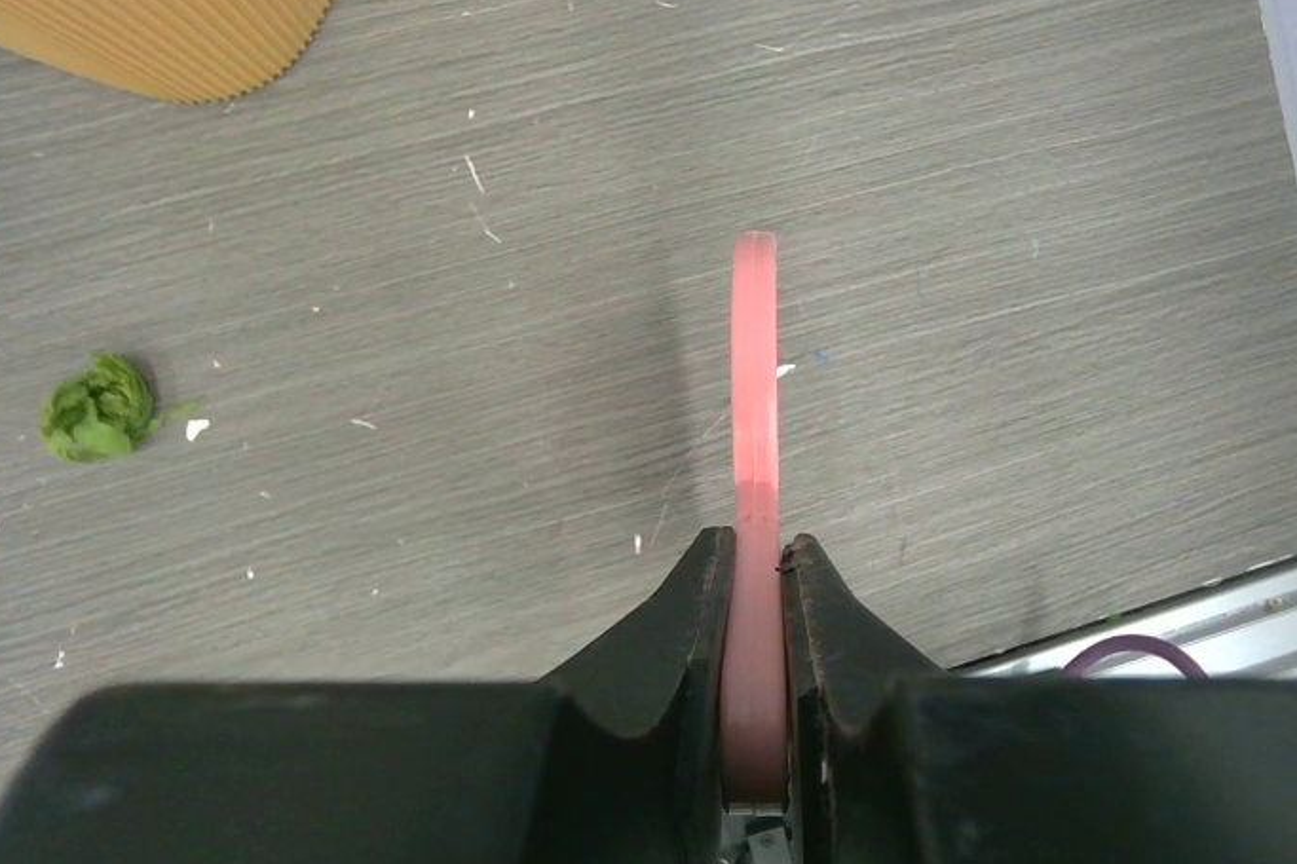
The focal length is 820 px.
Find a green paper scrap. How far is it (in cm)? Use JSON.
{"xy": [101, 418], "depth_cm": 30.8}
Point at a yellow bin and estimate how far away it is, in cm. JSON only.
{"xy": [168, 42], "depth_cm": 30.6}
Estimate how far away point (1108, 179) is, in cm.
38.4
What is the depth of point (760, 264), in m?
0.18
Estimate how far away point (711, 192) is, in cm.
35.7
